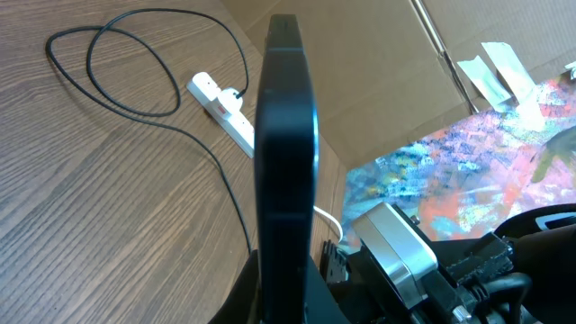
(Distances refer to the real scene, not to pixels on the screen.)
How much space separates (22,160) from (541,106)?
1.175 m

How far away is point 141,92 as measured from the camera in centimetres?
49.0

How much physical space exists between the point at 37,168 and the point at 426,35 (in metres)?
0.883

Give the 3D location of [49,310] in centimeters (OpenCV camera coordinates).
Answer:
(-23.5, 14.5, 28.5)

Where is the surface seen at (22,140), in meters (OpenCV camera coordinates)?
(-0.301, -0.024, 0.327)

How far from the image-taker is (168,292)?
1.256 ft

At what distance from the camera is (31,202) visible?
0.310 m

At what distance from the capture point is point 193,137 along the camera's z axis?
1.761ft

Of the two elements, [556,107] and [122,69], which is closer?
[122,69]

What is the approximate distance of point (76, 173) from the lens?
14.03 inches

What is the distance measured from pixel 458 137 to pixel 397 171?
0.748ft

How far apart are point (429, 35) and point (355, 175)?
0.526 metres

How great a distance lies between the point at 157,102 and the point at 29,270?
30.9 cm

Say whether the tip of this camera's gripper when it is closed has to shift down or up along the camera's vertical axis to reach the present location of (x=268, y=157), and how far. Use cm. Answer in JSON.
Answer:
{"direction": "up", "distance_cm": 3.5}

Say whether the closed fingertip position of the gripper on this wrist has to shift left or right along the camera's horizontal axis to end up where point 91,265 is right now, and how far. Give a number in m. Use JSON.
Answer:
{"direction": "left", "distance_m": 0.222}

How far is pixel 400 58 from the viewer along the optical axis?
2.754 ft

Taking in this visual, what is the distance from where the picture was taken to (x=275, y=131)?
50 mm

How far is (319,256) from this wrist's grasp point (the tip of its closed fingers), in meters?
0.634

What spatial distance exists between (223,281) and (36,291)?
0.233 meters

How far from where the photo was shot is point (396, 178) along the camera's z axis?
108.3 centimetres

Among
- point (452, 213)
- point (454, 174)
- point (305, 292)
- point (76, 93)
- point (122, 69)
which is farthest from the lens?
point (452, 213)

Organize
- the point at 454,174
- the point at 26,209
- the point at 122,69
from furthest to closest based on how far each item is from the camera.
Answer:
the point at 454,174 → the point at 122,69 → the point at 26,209

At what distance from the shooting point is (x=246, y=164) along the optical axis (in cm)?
62.8

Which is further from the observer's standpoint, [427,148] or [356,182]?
[356,182]

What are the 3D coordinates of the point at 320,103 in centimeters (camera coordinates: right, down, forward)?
(10.4, -19.5, 96.1)

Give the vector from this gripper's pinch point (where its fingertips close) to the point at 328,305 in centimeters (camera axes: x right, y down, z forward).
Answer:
(1.0, -0.3, -3.3)

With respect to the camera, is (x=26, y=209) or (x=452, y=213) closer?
(x=26, y=209)
